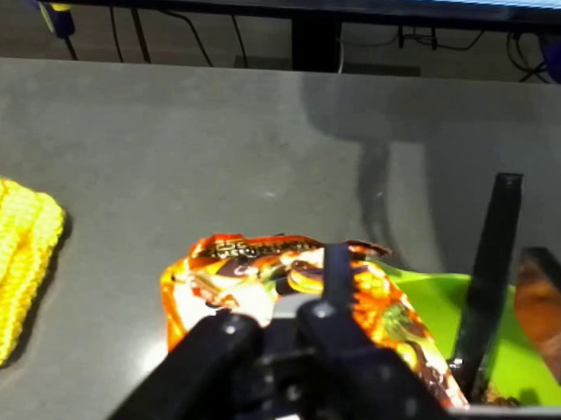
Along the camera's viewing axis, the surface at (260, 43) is 186 cm out.
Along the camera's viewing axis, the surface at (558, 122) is 51 cm out.
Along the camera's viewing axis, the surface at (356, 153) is 49 cm out.
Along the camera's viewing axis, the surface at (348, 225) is 45 cm out.
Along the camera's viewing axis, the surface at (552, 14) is 59 cm out.
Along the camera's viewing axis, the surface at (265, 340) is 12 cm out.
